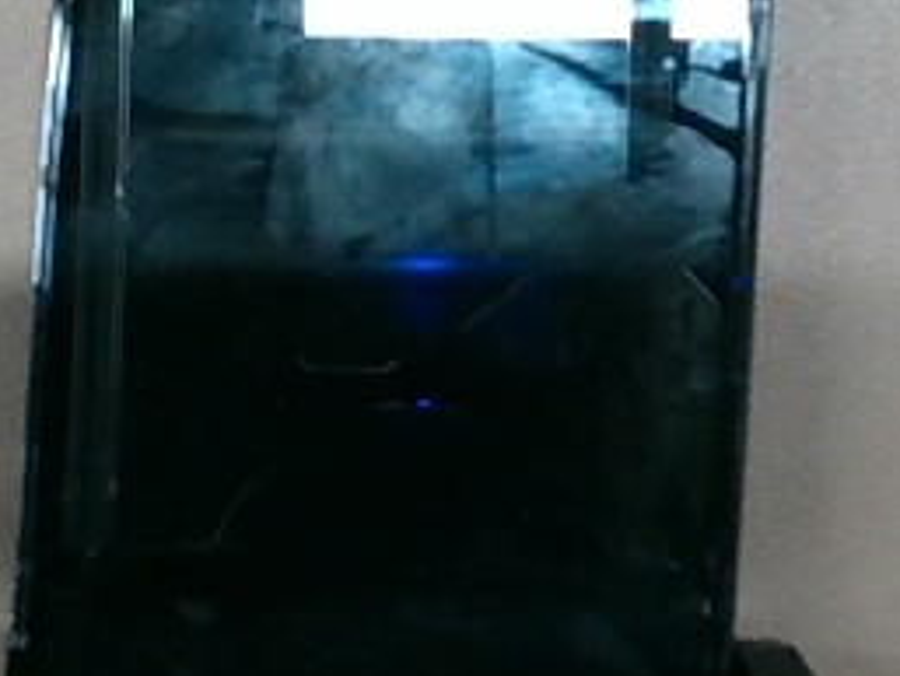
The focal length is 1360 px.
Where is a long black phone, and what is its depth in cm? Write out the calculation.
Position in the image: (400, 453)
Opposite edges: (25, 438), (743, 448)
Span in the image = sqrt((743 - 25)^2 + (448 - 438)^2) = 718 px
Physical span: about 6.9 cm
Distance = focal length * physical span / span in the image = 1360 * 6.9 / 718 = 13.1 cm
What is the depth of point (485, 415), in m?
0.129
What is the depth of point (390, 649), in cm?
12.8
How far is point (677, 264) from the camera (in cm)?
12.9
